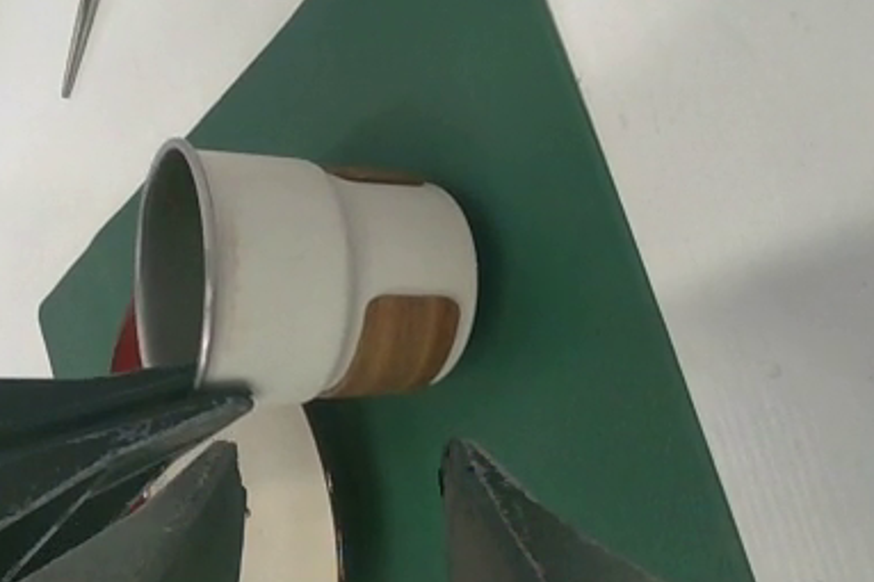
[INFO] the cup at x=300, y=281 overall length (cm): 11
